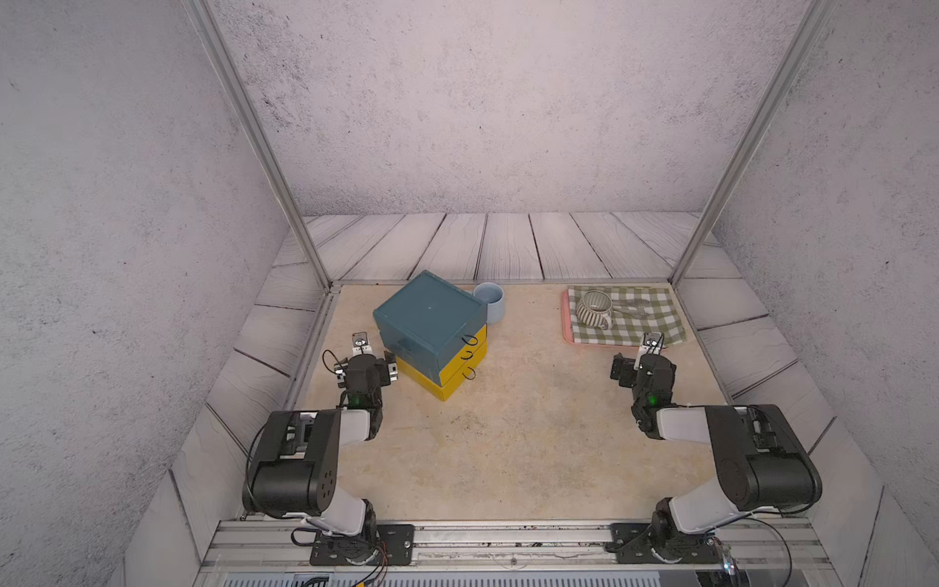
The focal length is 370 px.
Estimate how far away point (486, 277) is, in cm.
127.4
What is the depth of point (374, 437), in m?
0.725
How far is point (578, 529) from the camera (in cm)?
77.4
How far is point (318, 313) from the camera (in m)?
1.216
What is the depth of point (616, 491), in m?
0.815
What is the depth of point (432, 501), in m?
0.807
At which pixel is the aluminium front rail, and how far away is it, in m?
(437, 547), 0.757 m
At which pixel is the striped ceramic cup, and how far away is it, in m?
(594, 307), 1.142 m
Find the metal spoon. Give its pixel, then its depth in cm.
(639, 308), 115.3 cm
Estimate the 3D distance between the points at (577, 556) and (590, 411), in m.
0.322
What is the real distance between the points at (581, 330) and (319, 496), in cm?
82.5
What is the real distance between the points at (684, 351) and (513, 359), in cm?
49.2
